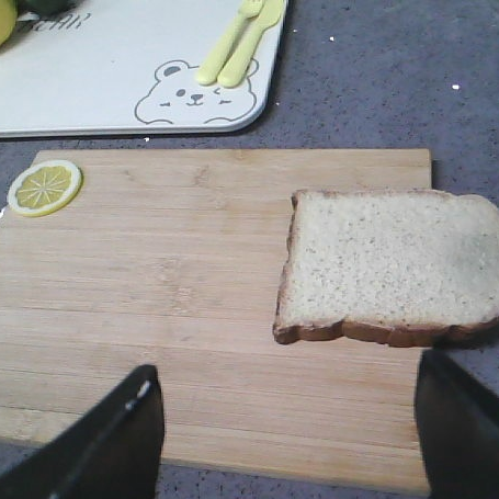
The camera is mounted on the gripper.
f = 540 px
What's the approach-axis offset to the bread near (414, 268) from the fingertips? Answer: around 20.4 centimeters
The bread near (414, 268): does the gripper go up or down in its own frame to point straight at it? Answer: down
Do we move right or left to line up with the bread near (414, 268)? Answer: right
